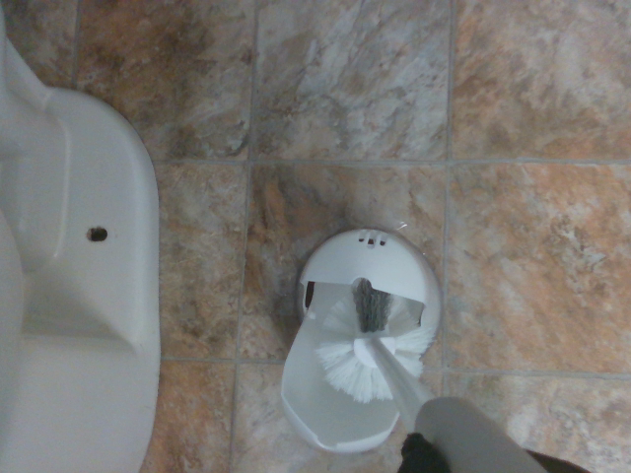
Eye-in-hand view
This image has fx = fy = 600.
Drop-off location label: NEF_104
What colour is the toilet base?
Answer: The toilet base is white.
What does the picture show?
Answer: A gripper holds a toilet brush over its white holder on a tiled floor, next to the base of a toilet.
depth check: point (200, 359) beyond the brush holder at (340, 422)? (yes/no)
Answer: yes
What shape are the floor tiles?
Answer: Square or rectangular
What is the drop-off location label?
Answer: NEF_104
